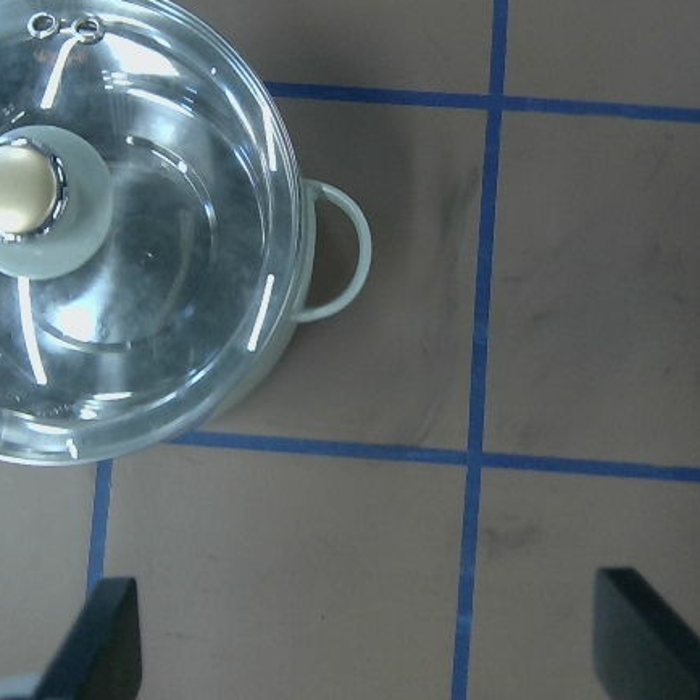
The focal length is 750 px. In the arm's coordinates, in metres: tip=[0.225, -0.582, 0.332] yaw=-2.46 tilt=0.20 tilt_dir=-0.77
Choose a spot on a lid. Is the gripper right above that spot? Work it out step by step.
Lid: pixel (60, 233)
Where the gripper would land: (338, 452)
Error right in the picture ≈ -0.120 m
Error up in the picture ≈ 0.110 m
Picture right, in the arm's axes = (cos(yaw), sin(yaw)) = (cos(-2.46), sin(-2.46)) = (-0.777, -0.630)
Picture up, in the arm's axes = (-sin(yaw), cos(yaw)) = (0.630, -0.777)
Move = error right · picture right + error up · picture up = -0.120 · (-0.777, -0.630) + 0.110 · (0.630, -0.777) = (0.163, -0.010) m
Target = tip + move = (0.225, -0.582) + (0.163, -0.010) = (0.388, -0.592) m
Length of the move = √(0.163² + (-0.010)²) = 0.163 m
Lined up (within 0.02 m)? 0.163 ≥ 0.02, so no
